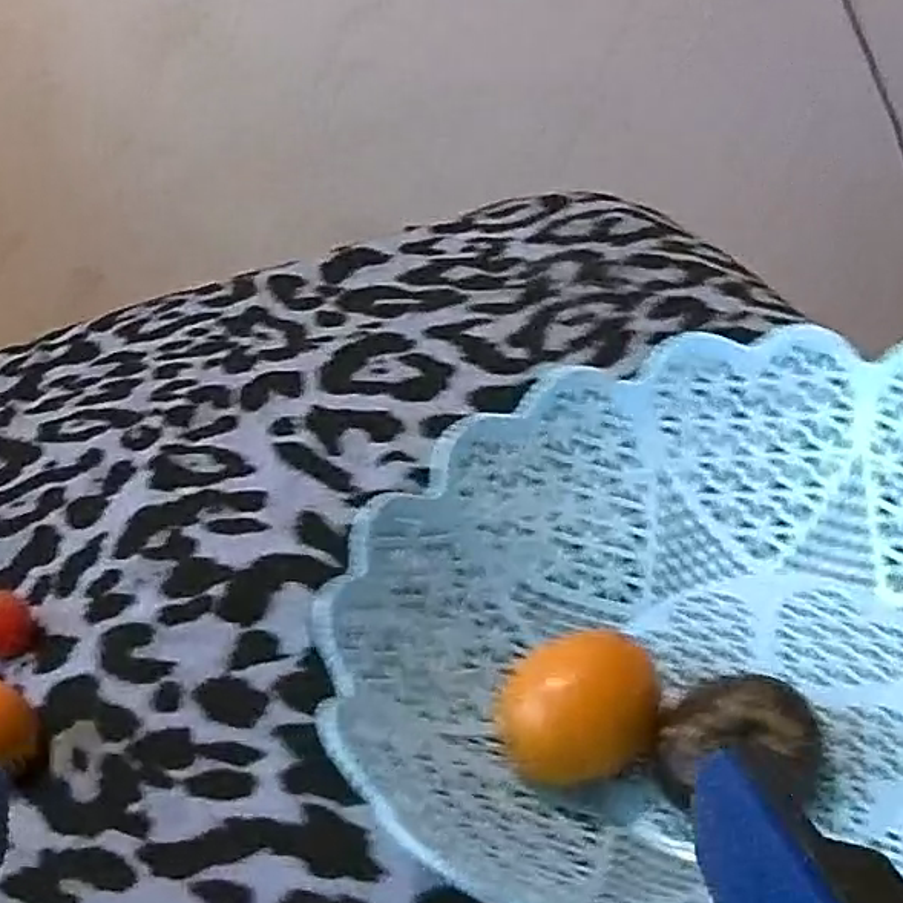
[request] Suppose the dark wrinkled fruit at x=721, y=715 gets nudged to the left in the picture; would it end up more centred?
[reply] Yes.
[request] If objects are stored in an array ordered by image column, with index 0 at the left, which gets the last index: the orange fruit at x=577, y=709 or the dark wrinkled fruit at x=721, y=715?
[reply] The dark wrinkled fruit.
